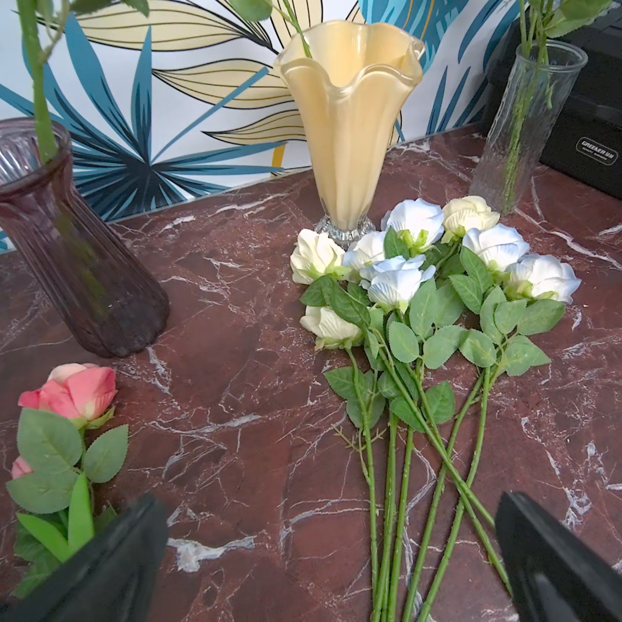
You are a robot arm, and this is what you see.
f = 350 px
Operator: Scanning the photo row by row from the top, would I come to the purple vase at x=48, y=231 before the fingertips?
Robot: yes
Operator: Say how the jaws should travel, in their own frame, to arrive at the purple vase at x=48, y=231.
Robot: left 228 mm, then up 14 mm, then forward 216 mm
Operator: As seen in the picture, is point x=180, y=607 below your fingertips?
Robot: yes
